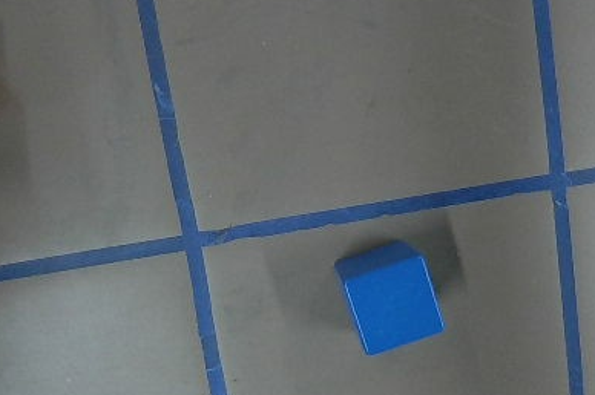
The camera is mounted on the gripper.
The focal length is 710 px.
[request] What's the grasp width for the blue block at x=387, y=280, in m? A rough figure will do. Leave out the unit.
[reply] 0.05
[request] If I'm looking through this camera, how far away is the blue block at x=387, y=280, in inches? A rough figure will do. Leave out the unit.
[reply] 16
